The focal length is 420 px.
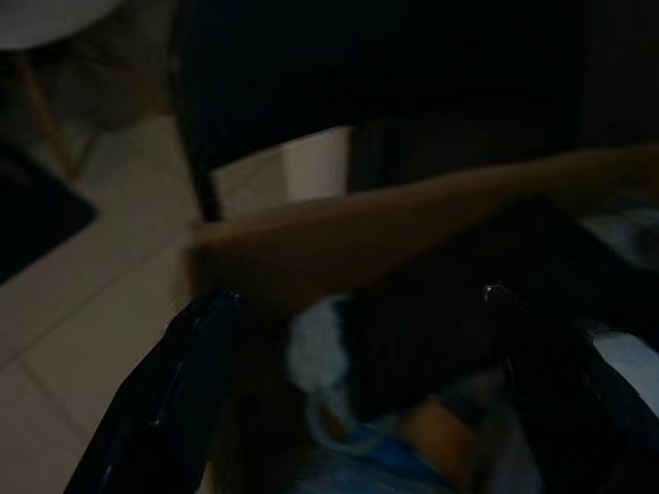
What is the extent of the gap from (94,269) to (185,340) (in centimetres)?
96.6

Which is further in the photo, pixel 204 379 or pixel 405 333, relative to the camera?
pixel 405 333

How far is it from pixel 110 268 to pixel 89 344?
0.168 metres

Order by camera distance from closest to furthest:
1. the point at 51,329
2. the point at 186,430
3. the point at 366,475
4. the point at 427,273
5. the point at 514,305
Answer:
1. the point at 186,430
2. the point at 514,305
3. the point at 366,475
4. the point at 427,273
5. the point at 51,329

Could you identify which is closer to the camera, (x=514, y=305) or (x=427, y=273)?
(x=514, y=305)

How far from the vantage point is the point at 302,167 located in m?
0.778

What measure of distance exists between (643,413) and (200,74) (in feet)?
1.112

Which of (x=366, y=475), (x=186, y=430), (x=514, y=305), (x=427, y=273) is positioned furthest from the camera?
(x=427, y=273)

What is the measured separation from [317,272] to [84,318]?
698 mm

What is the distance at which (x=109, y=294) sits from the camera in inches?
34.47

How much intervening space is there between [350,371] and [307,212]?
0.436 ft

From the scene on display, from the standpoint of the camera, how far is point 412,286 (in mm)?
371

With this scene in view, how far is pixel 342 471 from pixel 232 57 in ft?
1.058

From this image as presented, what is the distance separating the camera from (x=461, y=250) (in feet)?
1.213

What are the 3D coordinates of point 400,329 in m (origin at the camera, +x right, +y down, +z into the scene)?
(0.054, 0.069, 0.348)

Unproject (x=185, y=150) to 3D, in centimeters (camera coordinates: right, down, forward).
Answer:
(-12.3, -7.9, 34.8)

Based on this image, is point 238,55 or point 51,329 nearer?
point 238,55

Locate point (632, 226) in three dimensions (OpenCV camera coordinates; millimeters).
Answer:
(257, -17, 364)

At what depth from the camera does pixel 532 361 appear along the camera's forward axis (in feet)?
0.295

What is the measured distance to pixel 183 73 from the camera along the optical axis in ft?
1.041

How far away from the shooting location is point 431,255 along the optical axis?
383 millimetres

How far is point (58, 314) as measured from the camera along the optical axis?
86.0cm

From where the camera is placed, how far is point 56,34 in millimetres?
863
